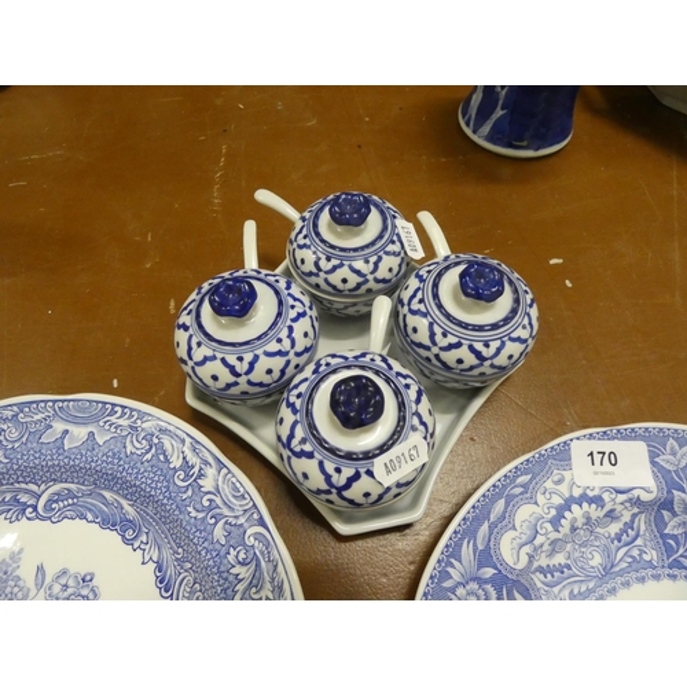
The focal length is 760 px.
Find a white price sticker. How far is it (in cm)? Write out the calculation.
Position in the image: (610, 463)
Opposite edges: (572, 459), (650, 467)
Size in the image = √((650 - 572)² + (467 - 459)²) = 78 px
Real size ≈ 4.6 cm
Distance = focal length × real size / size in the image = 760 × 4.6 / 78 = 44.8 cm
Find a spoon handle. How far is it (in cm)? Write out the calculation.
Position in the image: (379, 323)
Opposite edges: (377, 352), (384, 296)
Size in the image = √((384 - 377)² + (352 - 296)²) = 56 px
Real size ≈ 3.2 cm
Distance = focal length × real size / size in the image = 760 × 3.2 / 56 = 43.4 cm
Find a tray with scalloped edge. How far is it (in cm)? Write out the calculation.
Position in the image: (334, 342)
Opposite edges: (186, 386), (449, 452)
Size in the image = √((449 - 186)² + (452 - 386)²) = 271 px
Real size ≈ 16.2 cm
Distance = focal length × real size / size in the image = 760 × 16.2 / 271 = 45.4 cm
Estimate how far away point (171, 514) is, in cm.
43.7
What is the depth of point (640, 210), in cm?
60.0
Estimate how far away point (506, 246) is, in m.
0.577
